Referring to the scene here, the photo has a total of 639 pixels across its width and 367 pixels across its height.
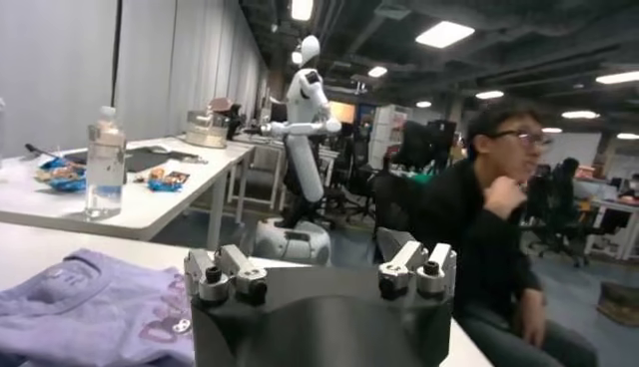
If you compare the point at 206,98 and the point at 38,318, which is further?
the point at 206,98

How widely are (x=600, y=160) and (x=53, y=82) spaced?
9.055 meters

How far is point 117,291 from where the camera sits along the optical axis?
42.3cm

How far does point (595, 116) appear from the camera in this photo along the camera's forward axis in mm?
6992

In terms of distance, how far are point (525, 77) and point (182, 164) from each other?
8294mm

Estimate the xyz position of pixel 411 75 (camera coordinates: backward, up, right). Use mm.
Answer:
(-7547, 2560, 2032)

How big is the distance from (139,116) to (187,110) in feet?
4.787

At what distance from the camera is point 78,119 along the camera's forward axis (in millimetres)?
2461

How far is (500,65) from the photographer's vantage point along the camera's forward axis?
23.788 ft

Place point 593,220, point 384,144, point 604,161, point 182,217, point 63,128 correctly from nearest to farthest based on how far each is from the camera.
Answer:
point 63,128, point 182,217, point 593,220, point 384,144, point 604,161

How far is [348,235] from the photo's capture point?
3454mm

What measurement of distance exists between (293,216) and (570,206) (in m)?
3.499

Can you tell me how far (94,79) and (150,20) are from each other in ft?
3.603

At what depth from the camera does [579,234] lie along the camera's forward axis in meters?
3.881

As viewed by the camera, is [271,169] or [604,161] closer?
[271,169]

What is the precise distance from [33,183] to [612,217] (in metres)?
5.672

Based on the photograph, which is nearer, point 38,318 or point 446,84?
point 38,318

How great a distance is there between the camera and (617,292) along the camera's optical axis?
265.9 centimetres

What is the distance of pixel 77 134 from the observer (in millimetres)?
2479

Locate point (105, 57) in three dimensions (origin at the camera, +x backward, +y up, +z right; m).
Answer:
(-2.653, 1.051, -1.761)

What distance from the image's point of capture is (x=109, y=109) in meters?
0.856

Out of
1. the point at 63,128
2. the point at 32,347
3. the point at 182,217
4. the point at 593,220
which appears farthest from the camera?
the point at 593,220

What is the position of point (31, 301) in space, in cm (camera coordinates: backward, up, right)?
(-38.4, -13.4, -34.1)
